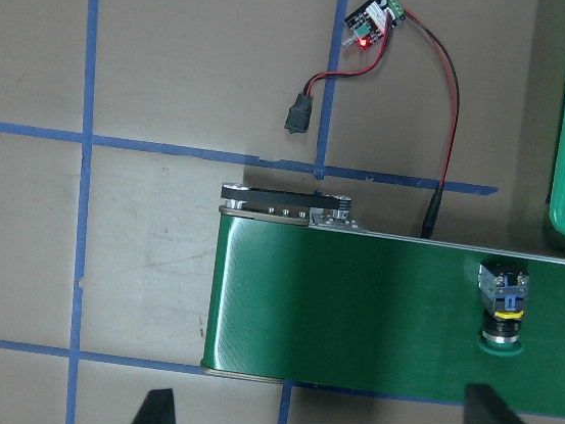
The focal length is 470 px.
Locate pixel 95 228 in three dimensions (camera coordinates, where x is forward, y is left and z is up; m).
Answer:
(0.500, 0.198, -0.017)

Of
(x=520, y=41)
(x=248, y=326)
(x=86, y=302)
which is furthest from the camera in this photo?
(x=86, y=302)

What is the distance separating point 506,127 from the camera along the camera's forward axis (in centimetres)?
48.3

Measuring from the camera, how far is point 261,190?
0.434 m

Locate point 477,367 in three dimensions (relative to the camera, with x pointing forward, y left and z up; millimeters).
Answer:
(441, -183, -146)

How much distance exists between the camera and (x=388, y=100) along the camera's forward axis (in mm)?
479

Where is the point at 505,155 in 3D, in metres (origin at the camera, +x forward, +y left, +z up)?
(0.487, -0.227, 0.057)

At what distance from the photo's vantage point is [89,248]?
503mm

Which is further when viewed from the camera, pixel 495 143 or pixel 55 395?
pixel 55 395

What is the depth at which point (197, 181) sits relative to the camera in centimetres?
49.2

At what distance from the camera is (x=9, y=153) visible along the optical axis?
0.489 m

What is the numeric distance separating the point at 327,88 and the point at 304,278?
19.1cm

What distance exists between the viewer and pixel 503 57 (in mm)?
473

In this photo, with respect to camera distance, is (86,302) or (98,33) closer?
(98,33)

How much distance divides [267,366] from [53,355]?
0.837 feet

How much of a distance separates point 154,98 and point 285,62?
136 mm

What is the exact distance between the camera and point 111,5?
1.534 feet

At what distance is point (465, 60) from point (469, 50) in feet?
0.033

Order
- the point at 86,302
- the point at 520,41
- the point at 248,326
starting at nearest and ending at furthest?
the point at 248,326, the point at 520,41, the point at 86,302

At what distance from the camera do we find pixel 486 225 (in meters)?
0.498

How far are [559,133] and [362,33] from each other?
22.4 cm

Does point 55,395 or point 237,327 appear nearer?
point 237,327

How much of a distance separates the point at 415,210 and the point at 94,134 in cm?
34.0
